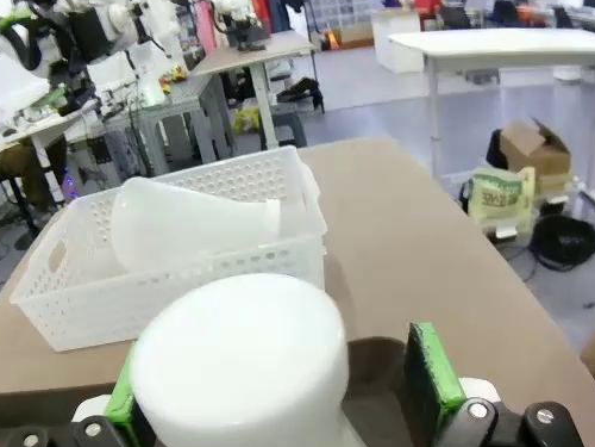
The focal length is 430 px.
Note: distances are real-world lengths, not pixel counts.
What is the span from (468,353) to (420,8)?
205.13 inches

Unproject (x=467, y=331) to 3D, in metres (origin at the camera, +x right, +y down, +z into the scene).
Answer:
(0.129, 0.081, 0.304)

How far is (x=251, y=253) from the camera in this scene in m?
0.321

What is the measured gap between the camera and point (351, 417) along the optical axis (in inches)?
10.00

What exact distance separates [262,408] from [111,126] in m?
2.162

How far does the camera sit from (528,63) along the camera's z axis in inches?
55.82

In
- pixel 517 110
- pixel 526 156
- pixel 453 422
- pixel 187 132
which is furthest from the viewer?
pixel 517 110

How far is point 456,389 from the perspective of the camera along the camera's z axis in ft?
0.322

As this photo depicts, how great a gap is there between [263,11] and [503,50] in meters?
2.475

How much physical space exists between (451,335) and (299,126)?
250.6 cm

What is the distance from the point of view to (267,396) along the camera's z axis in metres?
0.078

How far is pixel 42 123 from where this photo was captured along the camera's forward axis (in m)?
1.919

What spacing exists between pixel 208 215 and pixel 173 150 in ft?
7.443

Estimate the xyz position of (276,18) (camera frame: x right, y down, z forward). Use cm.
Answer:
(-16.2, -173.5, 338.7)

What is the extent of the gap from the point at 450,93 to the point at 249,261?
4.068m

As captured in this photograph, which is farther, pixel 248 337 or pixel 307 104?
pixel 307 104

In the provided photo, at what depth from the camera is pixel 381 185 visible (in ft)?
1.762

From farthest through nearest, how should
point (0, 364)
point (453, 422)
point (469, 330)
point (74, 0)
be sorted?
point (74, 0)
point (0, 364)
point (469, 330)
point (453, 422)

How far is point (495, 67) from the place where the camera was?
1.419 meters

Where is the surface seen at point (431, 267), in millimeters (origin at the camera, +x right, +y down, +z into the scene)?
(122, 39, 379)

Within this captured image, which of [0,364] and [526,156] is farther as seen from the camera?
[526,156]

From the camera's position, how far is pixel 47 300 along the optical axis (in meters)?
0.316

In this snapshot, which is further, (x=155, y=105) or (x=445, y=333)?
(x=155, y=105)
